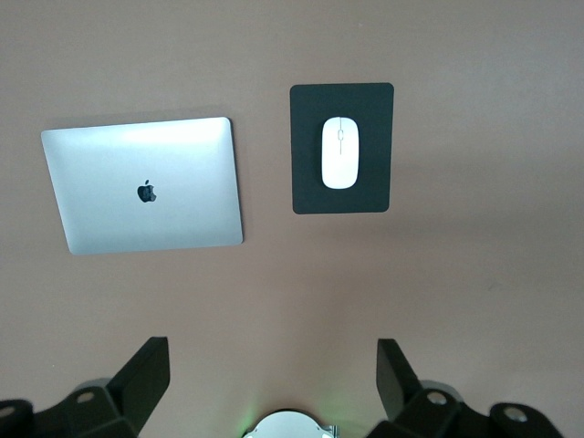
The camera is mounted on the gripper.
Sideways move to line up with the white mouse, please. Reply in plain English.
About 80 millimeters to the right, I think.
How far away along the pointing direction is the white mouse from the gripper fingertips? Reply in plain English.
Something like 402 millimeters.
